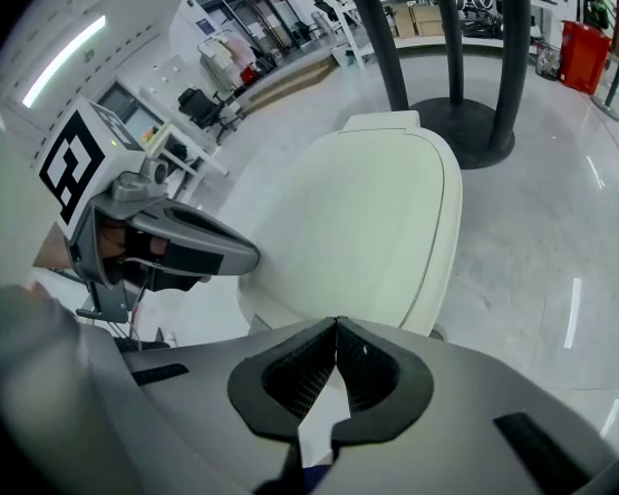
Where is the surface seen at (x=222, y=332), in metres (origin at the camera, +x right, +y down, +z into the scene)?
(-0.490, 0.470, 0.858)

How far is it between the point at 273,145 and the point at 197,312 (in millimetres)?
1373

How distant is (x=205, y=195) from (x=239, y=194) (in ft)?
2.753

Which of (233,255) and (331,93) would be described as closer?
(233,255)

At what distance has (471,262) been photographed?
1.122 ft

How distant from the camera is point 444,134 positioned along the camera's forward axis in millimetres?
480

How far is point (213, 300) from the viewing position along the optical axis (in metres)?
0.990

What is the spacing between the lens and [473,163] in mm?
389

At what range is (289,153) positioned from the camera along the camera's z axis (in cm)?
105.2

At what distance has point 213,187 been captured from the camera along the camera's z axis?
1.676 meters

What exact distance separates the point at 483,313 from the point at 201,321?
1.400m

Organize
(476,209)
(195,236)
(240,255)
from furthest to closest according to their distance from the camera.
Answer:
(476,209) → (240,255) → (195,236)

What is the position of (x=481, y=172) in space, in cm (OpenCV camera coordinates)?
(59.1, -26.1, 37.0)

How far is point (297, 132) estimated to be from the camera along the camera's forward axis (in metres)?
1.131

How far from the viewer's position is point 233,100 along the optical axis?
9.453ft

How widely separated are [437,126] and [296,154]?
2.690 ft

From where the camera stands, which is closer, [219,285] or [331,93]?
[219,285]

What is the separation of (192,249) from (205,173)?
108.32 inches

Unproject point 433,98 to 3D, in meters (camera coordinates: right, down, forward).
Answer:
(0.643, -0.815, 0.561)

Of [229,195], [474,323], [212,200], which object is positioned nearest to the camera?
[474,323]

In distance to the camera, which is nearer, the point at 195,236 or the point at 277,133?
the point at 195,236

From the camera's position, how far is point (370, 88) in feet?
2.918

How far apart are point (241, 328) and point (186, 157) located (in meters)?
3.297
